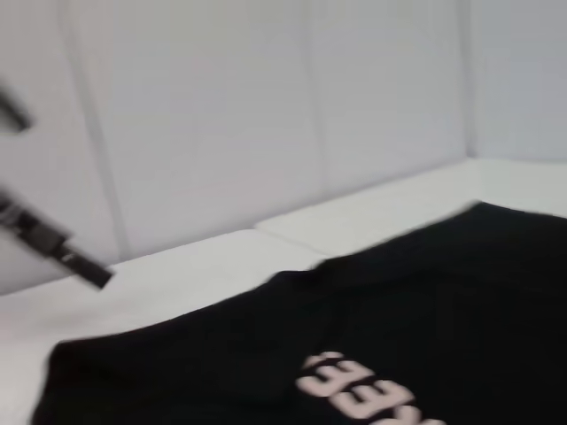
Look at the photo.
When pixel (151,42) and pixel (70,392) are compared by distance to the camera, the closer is pixel (70,392).
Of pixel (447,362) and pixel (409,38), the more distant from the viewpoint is pixel (409,38).
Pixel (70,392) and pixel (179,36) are 53.8 cm apart.
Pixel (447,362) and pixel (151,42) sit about 59.5 cm from each other.
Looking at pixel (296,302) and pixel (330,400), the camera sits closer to pixel (330,400).
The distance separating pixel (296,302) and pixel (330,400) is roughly 17.6 cm.
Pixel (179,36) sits 79.6 cm from the camera.
